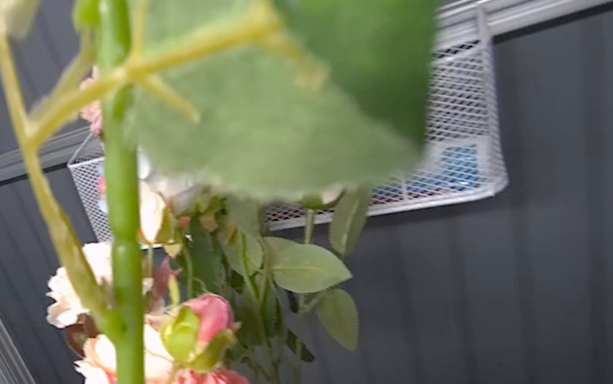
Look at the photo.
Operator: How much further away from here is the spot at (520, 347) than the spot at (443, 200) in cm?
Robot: 18.0 centimetres
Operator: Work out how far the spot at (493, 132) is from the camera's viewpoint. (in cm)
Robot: 45.2 centimetres
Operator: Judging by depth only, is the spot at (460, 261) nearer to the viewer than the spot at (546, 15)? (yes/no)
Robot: no
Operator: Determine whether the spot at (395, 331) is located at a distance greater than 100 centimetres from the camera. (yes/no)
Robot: no
